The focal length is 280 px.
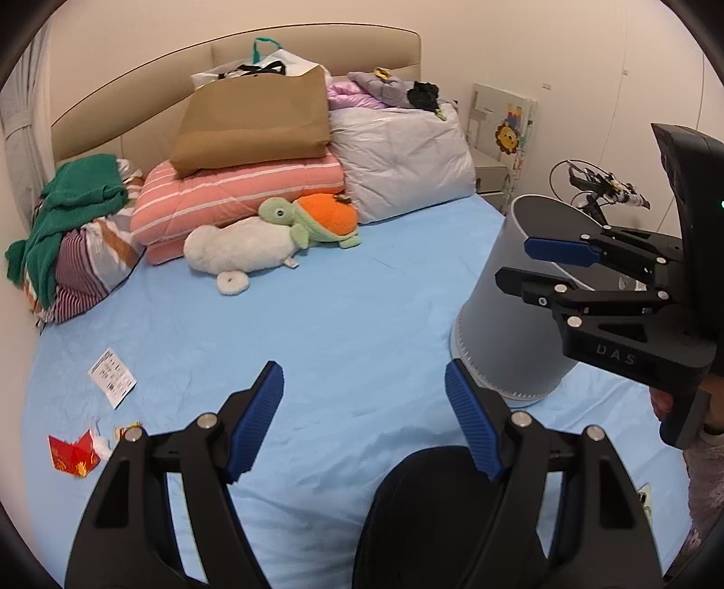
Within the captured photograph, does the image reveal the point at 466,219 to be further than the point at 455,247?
Yes

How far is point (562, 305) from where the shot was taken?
11.2 centimetres

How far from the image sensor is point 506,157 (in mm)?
1231

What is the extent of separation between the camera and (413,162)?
0.691 meters

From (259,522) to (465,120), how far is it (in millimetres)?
1888

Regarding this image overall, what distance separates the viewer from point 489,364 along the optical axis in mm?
382

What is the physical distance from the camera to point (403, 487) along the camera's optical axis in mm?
228

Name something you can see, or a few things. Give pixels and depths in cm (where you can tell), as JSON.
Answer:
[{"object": "red packet", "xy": [73, 456]}, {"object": "plush turtle", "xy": [317, 222], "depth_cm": 62.9}, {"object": "blue bed sheet", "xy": [344, 308], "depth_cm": 55.4}, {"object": "white paper slip", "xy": [112, 377]}, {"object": "brown bag", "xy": [254, 123], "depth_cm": 55.8}, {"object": "striped quilt", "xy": [235, 195], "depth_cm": 59.9}]

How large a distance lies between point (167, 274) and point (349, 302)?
513 mm

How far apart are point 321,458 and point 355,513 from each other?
100 millimetres

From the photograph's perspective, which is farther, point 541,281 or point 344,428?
point 344,428

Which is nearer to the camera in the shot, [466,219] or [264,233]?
[264,233]

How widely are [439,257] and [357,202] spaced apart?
9.98 inches

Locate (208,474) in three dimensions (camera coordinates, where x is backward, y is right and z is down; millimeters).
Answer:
(-53, -41, 48)

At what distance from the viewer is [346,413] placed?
410mm

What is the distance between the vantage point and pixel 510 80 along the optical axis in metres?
1.004

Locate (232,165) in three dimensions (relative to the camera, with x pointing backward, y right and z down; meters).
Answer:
(-0.591, -0.331, -0.326)

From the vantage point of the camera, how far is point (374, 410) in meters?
0.415
